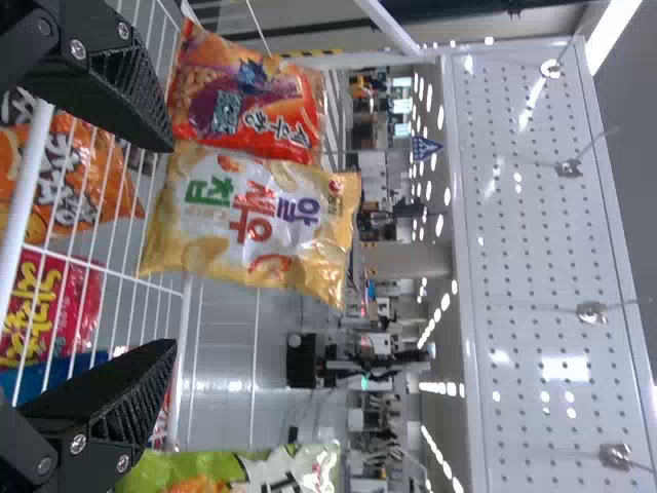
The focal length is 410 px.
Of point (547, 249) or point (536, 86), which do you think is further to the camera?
point (536, 86)

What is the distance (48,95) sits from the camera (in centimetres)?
12.4

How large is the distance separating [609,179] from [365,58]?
357 mm

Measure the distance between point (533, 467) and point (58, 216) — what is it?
0.634m

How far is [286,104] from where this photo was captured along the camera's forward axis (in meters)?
0.528

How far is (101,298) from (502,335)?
546 millimetres

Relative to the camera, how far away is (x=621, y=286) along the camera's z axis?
17.73 inches

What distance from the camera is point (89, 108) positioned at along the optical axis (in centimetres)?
13.3

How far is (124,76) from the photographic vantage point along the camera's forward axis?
127 millimetres

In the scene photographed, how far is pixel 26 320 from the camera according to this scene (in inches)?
18.50

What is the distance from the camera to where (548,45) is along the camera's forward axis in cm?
54.1

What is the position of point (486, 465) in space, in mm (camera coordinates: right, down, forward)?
(160, 233, 421)

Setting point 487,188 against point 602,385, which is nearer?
point 602,385

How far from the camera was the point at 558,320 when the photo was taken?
45.0 cm

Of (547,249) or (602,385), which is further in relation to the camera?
(547,249)

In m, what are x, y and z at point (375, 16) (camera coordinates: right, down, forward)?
(0.052, -0.282, 0.498)

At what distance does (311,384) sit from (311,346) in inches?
14.56

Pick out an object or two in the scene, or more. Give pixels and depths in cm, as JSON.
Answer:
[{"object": "orange-red bag", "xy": [246, 97], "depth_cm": 50.8}]
